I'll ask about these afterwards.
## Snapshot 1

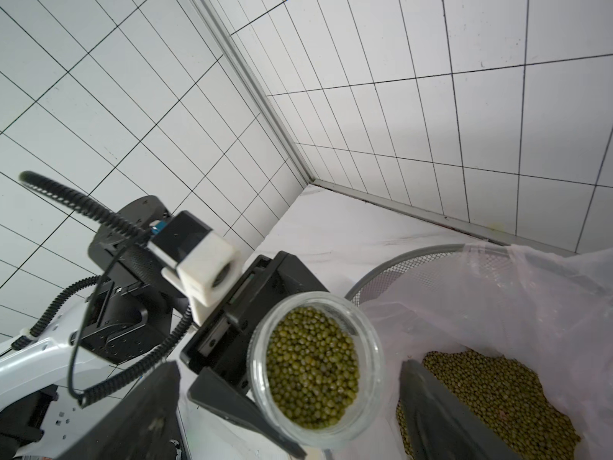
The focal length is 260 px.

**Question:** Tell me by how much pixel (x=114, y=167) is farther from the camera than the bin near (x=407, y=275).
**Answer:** Something like 299 mm.

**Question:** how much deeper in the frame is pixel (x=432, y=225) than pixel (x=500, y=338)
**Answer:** About 278 mm further away.

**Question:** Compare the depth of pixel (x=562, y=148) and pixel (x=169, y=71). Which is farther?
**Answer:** It's pixel (x=169, y=71).

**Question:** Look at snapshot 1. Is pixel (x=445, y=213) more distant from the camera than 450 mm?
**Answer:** Yep

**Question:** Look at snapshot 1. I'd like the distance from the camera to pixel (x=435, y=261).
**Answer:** Close to 263 mm.

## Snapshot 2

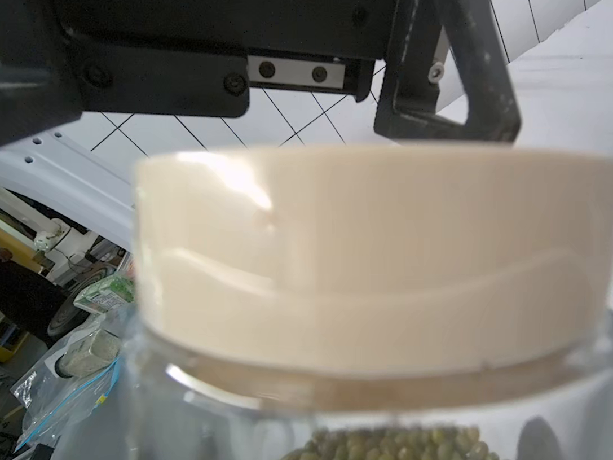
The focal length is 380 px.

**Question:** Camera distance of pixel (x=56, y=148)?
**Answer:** Looks like 399 mm.

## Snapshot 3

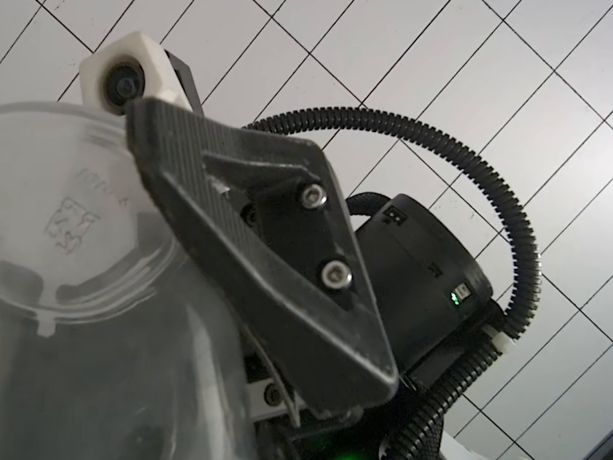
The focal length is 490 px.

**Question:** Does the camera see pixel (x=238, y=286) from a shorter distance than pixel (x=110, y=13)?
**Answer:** Yep

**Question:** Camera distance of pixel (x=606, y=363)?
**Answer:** Maybe 715 mm.

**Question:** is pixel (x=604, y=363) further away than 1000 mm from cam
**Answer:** Nope

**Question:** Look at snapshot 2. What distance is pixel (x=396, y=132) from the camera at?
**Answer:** Roughly 138 mm from the viewpoint.

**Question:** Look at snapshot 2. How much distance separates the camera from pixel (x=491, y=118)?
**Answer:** Close to 84 mm.

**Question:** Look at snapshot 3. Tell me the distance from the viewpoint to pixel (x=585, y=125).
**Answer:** The camera is 634 mm from pixel (x=585, y=125).

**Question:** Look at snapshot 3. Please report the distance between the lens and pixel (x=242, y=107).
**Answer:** It's roughly 562 mm from the lens.

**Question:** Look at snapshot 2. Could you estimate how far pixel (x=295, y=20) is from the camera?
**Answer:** About 135 mm from the camera.

